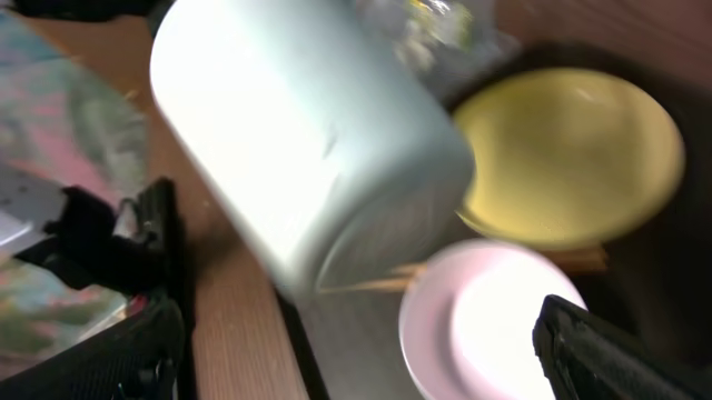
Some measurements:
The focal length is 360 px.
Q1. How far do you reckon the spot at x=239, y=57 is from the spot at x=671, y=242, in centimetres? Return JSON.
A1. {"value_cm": 30.6}

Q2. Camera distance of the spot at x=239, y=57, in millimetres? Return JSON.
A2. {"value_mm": 93}

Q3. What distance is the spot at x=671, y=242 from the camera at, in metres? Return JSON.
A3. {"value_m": 0.251}

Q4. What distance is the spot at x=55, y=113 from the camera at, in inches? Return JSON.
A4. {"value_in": 33.7}

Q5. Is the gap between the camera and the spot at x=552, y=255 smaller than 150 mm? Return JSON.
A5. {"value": false}

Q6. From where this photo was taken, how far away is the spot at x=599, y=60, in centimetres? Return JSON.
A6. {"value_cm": 35.5}

